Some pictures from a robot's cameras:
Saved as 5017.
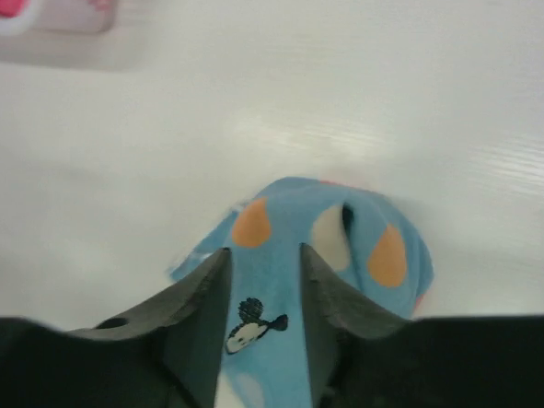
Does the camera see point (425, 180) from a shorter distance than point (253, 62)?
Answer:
yes
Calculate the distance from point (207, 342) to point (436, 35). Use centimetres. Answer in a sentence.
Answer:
They're about 26.9 centimeters apart.
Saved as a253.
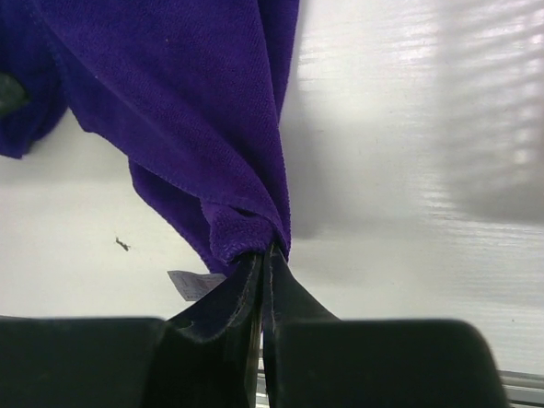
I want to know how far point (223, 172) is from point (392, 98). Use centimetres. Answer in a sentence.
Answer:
I get 9.6 centimeters.
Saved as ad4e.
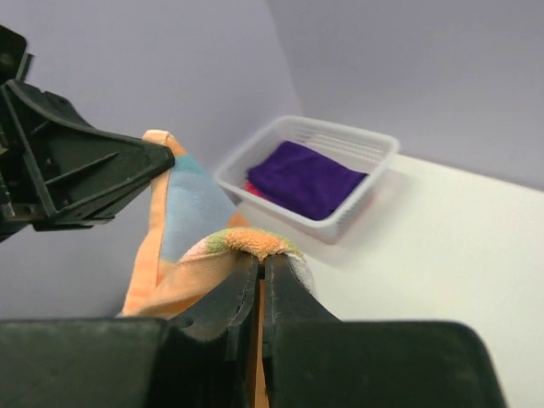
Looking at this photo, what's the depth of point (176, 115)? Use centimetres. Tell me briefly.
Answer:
Depth: 75.7 centimeters.
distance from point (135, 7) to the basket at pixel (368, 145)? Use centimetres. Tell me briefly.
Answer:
Just about 51.1 centimeters.
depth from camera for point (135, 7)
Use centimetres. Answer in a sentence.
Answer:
The depth is 64.2 centimeters.
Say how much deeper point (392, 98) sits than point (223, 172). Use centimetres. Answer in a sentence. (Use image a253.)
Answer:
It's 2.5 centimeters deeper.
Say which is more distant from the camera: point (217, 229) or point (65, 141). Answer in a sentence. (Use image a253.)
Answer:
I think point (65, 141).
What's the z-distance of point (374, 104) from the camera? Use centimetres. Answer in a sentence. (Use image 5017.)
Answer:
It's about 28.4 centimeters away.
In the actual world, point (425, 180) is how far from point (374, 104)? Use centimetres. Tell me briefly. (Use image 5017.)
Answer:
Estimated: 7.1 centimeters.
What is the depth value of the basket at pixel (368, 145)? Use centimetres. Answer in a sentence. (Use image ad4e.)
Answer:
It's roughly 75.9 centimeters from the lens.
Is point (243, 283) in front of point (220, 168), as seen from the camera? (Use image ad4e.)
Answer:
yes
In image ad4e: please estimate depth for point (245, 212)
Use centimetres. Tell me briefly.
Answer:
86.5 centimeters, roughly.
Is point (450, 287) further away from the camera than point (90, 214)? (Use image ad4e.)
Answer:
yes
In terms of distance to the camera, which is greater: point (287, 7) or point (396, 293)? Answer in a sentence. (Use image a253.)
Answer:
The farther one is point (396, 293).
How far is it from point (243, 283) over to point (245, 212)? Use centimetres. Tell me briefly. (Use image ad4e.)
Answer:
Approximately 76.6 centimeters.
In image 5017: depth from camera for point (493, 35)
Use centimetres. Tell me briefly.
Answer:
About 25.1 centimeters from the camera.
